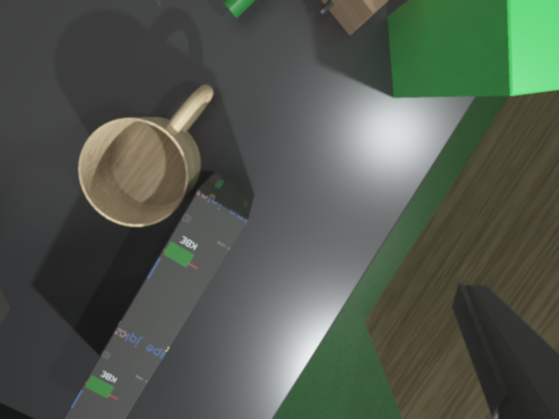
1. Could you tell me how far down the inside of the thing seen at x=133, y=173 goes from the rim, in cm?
6.1
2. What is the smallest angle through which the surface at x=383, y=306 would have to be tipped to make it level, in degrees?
90
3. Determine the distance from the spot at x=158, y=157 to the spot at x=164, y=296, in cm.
12.3
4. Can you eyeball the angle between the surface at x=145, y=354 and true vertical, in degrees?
90
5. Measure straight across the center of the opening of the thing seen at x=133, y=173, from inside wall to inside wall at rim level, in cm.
7.4
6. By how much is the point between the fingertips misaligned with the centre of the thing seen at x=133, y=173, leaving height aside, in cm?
9.4
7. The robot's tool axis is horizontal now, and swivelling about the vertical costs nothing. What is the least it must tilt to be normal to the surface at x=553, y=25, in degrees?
90
